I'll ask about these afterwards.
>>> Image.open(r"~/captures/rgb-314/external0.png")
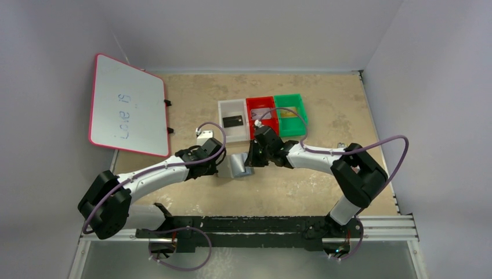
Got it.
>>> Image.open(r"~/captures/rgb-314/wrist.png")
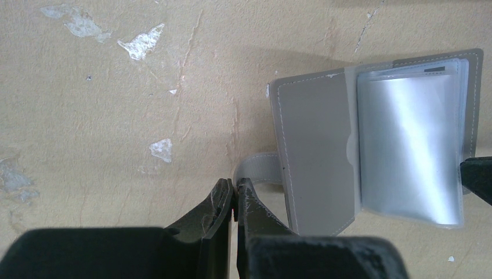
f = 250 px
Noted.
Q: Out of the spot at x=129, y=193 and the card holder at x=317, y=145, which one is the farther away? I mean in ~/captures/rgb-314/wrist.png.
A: The spot at x=129, y=193.
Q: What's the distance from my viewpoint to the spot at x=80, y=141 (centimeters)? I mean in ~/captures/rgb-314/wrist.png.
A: 17.2 cm.
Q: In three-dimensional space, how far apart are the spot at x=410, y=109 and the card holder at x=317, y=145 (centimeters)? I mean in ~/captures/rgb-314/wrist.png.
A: 6.3 cm.
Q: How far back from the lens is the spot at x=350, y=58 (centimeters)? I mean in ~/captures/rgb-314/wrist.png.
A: 16.3 cm.
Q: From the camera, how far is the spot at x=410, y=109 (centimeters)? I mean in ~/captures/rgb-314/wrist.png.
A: 14.9 cm.
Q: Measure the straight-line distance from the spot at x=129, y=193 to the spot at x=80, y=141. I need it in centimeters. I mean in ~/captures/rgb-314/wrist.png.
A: 4.9 cm.
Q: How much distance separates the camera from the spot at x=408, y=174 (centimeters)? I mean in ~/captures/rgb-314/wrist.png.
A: 15.6 cm.
